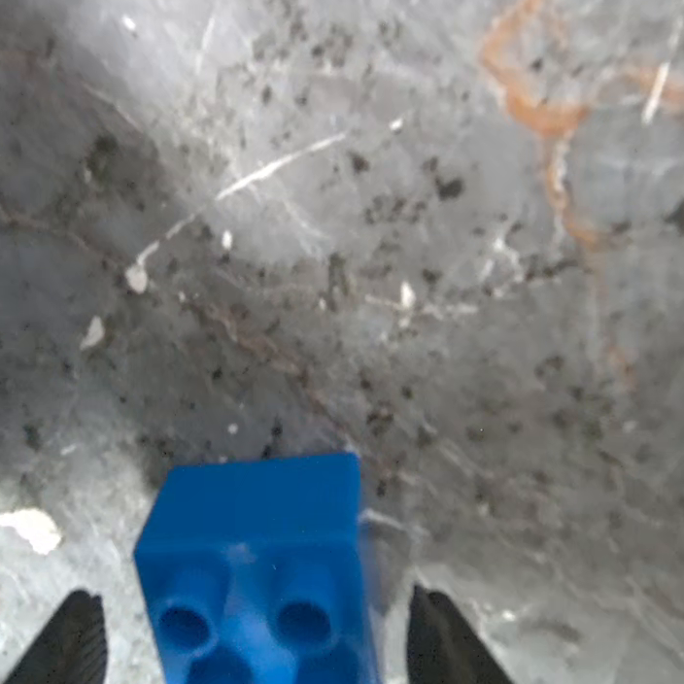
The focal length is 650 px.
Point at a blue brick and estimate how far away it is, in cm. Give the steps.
Pixel: (250, 551)
Opposite edges: (149, 620), (367, 598)
Apparent size = √((367 − 149)² + (620 − 598)²) = 219 px
Physical size ≈ 2.9 cm
Distance from the camera = focal length × physical size / apparent size = 650 × 2.9 / 219 = 8.6 cm
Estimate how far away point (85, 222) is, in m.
0.099
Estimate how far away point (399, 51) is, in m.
0.086
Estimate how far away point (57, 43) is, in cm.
9.2
